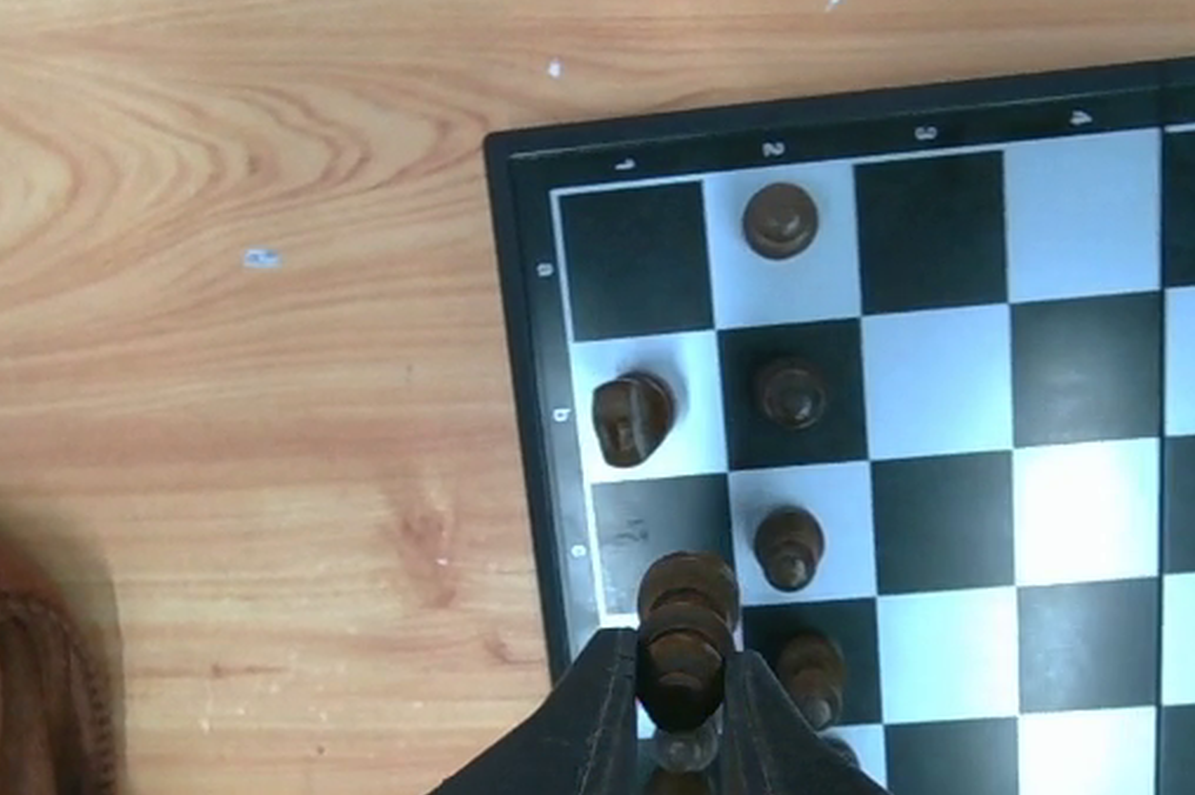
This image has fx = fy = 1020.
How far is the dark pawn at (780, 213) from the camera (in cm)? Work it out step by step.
Actual size ≈ 1.5 cm
Edge pixels: (780, 184), (780, 259)
Apparent size = 259 - 184 = 75 px
Depth = focal length * actual size / apparent size = 1020 * 1.5 / 75 = 20.4 cm
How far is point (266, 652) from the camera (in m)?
0.265
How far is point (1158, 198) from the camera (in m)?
0.210
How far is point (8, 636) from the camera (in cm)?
24.9
